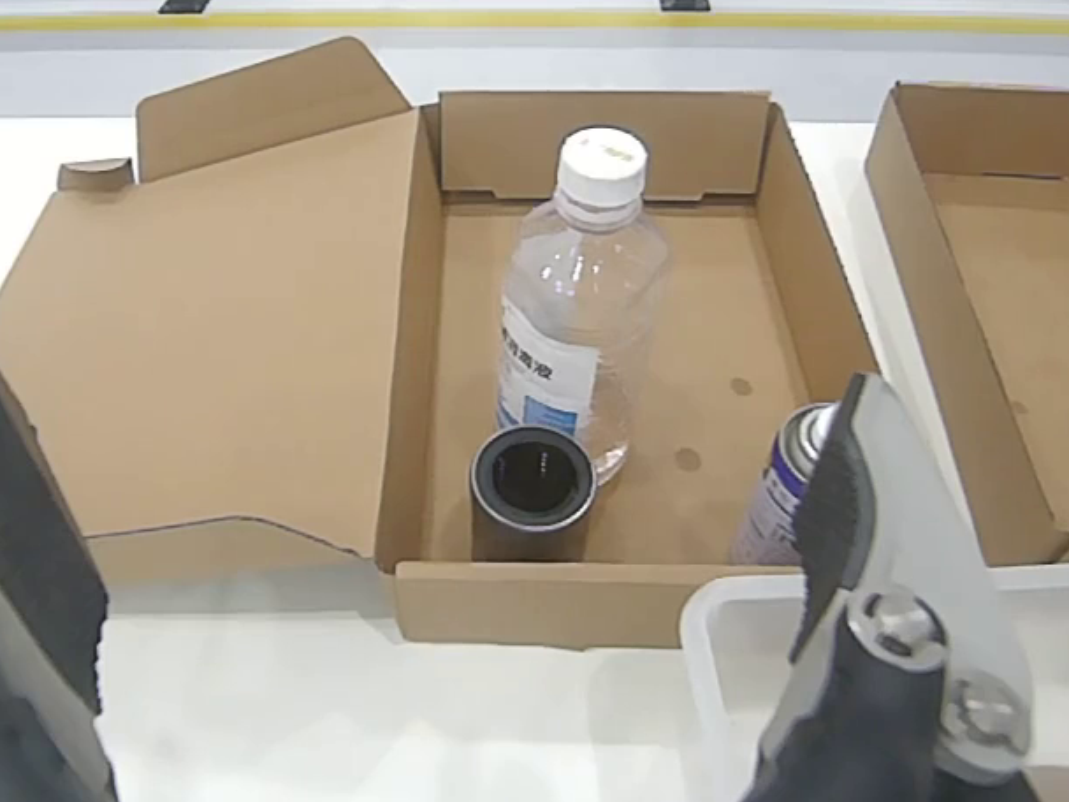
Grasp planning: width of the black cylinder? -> 5.0 centimeters.
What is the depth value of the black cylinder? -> 35.3 centimeters.
